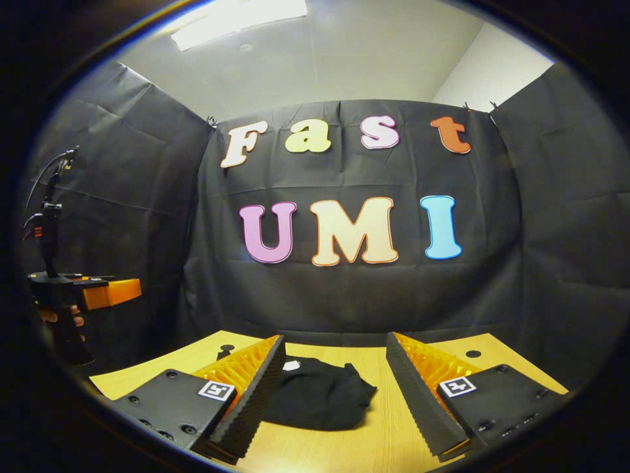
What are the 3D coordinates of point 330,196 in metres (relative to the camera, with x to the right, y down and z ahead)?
(0.067, -0.204, 0.953)

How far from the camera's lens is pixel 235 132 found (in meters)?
1.134

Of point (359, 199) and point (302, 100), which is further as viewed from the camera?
point (302, 100)

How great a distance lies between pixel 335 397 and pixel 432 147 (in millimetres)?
1158

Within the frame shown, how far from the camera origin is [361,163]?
0.952m

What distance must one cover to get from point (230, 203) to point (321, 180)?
49.6 cm

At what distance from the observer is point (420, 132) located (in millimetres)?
891

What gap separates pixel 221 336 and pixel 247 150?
1070 mm

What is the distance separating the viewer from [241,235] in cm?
103.6

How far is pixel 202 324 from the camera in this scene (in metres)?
0.937

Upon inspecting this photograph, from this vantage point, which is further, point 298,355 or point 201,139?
point 201,139

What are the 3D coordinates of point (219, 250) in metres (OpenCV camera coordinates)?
(-0.498, 0.072, 1.049)

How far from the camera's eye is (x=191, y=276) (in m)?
0.983

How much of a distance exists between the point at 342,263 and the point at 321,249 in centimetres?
10.8

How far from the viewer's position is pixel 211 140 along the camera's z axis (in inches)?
44.31

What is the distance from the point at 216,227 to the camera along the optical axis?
1.068 meters

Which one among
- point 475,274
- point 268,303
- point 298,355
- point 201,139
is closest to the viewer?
point 298,355

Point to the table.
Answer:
[388,427]
